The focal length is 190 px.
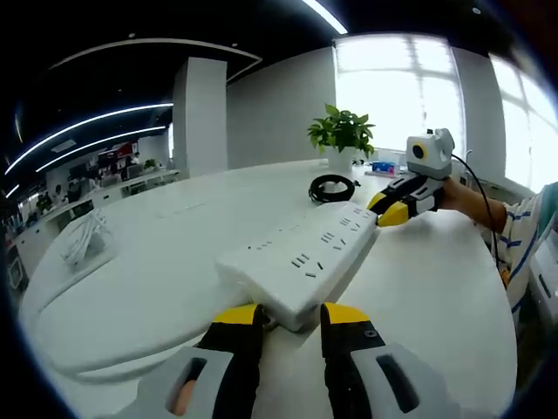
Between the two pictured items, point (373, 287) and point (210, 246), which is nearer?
point (373, 287)

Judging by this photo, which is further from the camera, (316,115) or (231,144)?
(231,144)

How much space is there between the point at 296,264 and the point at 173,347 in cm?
11.8

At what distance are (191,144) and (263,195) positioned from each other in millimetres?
2494

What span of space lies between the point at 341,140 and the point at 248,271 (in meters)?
0.868

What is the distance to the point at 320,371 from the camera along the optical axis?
8.3cm

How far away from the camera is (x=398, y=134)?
70.23 inches

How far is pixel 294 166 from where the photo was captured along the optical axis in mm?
1101

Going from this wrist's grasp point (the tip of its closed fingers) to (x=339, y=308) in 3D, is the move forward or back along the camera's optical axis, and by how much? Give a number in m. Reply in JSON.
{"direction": "back", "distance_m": 0.027}

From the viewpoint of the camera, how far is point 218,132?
252.3cm

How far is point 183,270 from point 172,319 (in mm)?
73

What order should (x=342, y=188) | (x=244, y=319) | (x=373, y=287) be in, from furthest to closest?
(x=342, y=188) → (x=373, y=287) → (x=244, y=319)

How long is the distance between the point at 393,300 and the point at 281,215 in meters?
0.236

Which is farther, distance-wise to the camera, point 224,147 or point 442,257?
point 224,147

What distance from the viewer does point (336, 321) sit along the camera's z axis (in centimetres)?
8.4

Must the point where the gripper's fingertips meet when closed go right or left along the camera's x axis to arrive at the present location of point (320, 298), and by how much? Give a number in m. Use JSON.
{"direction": "right", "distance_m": 0.026}

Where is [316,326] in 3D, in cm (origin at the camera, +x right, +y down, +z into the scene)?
(2.0, 7.6, 11.6)

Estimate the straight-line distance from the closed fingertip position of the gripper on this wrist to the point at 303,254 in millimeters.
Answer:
40

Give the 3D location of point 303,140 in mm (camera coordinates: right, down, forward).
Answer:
(230, -1159, 2521)

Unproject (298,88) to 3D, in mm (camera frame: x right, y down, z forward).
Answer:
(156, -1959, 2239)

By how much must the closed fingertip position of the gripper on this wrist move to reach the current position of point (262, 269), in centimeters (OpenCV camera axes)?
(-1.6, -1.4, 0.9)

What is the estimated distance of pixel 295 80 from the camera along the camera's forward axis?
2211 mm

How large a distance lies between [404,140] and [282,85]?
2.004 metres

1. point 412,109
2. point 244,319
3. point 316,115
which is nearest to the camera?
point 244,319

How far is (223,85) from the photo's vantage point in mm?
2270

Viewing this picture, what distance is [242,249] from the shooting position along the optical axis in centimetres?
15.5

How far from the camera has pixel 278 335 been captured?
0.111 m
